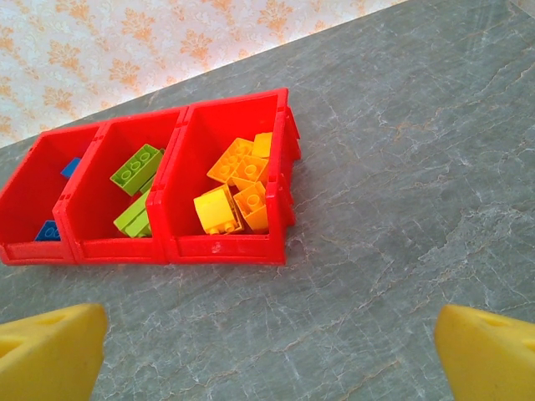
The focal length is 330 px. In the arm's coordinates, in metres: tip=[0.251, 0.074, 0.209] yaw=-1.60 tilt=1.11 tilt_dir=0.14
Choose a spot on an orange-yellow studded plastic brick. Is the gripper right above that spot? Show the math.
Orange-yellow studded plastic brick: pixel (240, 148)
Spot straight below the gripper: (356, 391)
Error right in the image ≈ -0.096 m
Error up in the image ≈ 0.255 m
Image right, in the arm's axes = (cos(yaw), sin(yaw)) = (cos(-1.60), sin(-1.60)) = (-0.029, -1.000)
Image up, in the arm's axes = (-sin(yaw), cos(yaw)) = (1.000, -0.029)
Move = error right × image right + error up × image up = -0.096 × (-0.029, -1.000) + 0.255 × (1.000, -0.029) = (0.258, 0.089) m
New position = tip + move = (0.251, 0.074) + (0.258, 0.089) = (0.509, 0.163) m
Distance to move = √(0.258² + 0.089²) = 0.273 m
Lined up (within 0.02 m)? 0.273 ≥ 0.02, so no
